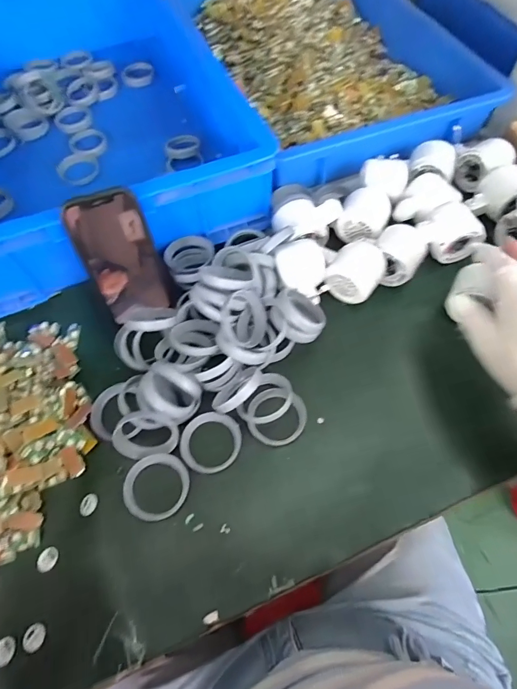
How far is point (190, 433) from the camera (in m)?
0.395
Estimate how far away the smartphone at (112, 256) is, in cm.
42.7
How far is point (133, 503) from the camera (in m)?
0.371
